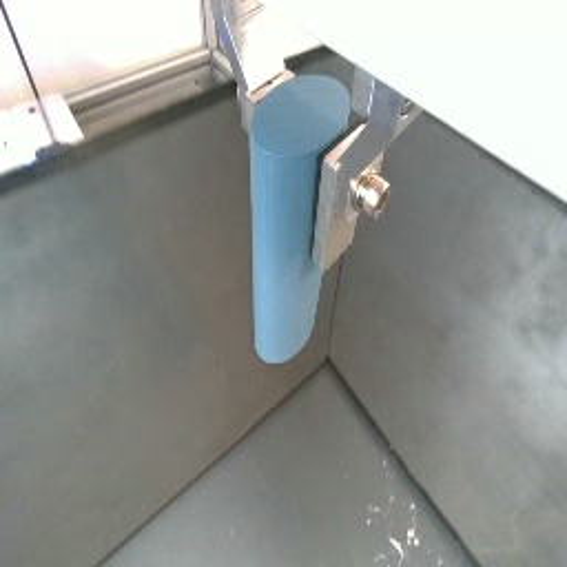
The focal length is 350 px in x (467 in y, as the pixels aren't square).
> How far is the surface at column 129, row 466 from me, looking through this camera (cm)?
26.8
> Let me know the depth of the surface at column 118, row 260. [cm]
25.8
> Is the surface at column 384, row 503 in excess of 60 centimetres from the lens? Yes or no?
No.
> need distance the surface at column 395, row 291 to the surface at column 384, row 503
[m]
0.141
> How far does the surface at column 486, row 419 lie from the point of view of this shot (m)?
0.275
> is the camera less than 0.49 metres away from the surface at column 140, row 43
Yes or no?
No.
